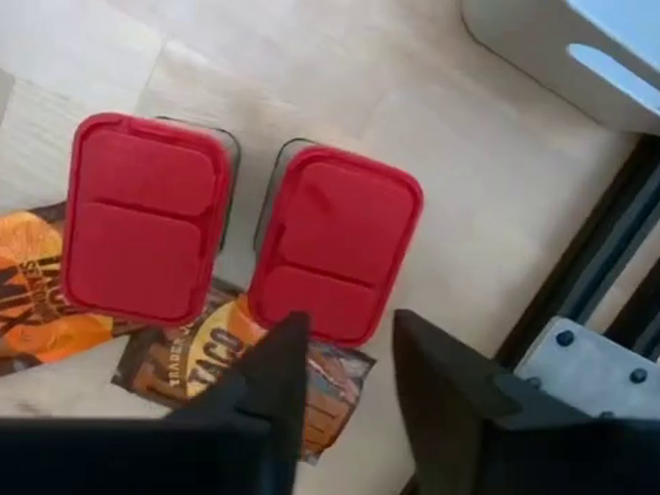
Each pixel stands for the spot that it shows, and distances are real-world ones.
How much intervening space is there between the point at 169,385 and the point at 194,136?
15.6 centimetres

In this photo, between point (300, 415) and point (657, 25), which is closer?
point (300, 415)

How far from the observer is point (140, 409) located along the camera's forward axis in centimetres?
24.3

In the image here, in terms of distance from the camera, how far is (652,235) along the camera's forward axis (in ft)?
0.810

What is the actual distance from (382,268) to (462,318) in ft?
0.400

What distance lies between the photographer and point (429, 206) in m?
0.234

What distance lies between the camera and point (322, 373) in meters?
0.238

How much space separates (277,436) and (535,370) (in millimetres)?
220

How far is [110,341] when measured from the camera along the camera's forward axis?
0.230m

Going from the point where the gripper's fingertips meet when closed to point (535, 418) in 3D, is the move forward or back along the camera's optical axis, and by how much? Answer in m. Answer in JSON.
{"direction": "back", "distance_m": 0.050}

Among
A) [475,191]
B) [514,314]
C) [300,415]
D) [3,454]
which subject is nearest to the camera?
[3,454]

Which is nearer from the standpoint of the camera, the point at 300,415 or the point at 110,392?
the point at 300,415

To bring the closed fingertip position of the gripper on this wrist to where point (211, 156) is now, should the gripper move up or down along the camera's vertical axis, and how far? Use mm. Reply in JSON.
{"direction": "up", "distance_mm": 47}

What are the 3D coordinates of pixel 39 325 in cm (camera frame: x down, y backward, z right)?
(3.7, -20.6, -14.0)

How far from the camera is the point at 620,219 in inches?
9.09

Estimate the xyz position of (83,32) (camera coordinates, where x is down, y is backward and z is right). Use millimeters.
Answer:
(-95, -189, -109)

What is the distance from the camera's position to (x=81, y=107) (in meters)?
0.197

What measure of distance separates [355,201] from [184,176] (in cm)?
5.4

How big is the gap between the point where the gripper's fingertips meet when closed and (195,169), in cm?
6.8

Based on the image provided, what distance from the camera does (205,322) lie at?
22.9 centimetres

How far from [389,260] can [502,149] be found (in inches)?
4.61

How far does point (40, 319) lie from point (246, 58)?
0.517ft

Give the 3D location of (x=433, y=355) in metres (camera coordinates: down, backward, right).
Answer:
(0.019, -0.079, 0.018)

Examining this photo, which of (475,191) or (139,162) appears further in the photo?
(475,191)

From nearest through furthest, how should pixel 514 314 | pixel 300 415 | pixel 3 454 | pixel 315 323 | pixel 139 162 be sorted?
pixel 3 454, pixel 300 415, pixel 139 162, pixel 315 323, pixel 514 314

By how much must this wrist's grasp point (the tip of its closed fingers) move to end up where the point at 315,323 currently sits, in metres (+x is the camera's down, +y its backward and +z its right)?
(0.008, -0.045, -0.010)

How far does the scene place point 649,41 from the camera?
0.224m
